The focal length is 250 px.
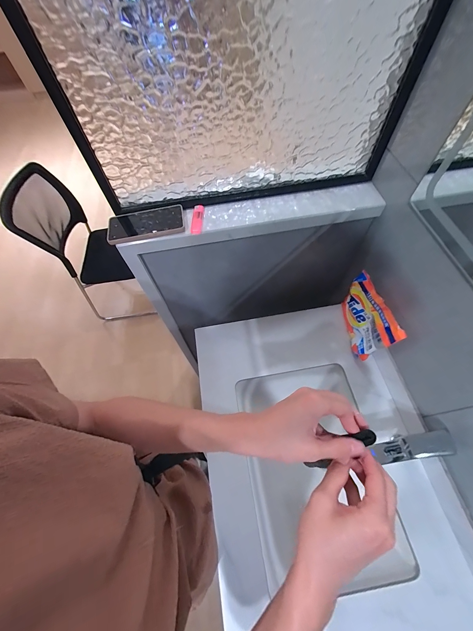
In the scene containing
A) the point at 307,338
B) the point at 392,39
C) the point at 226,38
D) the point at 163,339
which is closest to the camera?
the point at 226,38

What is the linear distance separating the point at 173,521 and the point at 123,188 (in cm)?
58.7

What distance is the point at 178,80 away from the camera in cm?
39.3

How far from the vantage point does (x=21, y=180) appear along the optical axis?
3.568ft

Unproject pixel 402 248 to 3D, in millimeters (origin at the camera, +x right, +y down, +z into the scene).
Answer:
(370, -148, 560)

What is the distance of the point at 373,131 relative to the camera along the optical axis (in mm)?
526

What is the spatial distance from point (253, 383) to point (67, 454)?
0.489m

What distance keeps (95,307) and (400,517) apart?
1665 mm

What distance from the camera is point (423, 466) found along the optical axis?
579 millimetres

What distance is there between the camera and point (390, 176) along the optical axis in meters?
0.570

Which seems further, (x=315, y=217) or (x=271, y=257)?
(x=271, y=257)

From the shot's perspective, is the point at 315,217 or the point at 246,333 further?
the point at 246,333

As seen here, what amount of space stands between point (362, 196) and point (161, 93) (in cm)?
46.0

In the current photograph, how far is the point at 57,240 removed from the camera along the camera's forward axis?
1.207m

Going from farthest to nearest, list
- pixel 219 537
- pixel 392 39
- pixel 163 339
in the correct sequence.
pixel 163 339, pixel 219 537, pixel 392 39

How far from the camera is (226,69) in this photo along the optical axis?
39.2 cm

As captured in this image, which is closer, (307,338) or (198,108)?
(198,108)

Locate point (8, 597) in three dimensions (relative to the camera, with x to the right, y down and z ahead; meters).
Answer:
(-0.136, 0.169, 0.151)

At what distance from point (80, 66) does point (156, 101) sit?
0.349 feet

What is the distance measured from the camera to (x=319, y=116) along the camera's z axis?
481mm

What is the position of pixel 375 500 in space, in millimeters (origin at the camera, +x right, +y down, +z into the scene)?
(140, 186, 254)

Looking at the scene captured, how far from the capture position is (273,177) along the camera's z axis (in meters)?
0.565

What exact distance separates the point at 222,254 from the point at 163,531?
0.524 metres
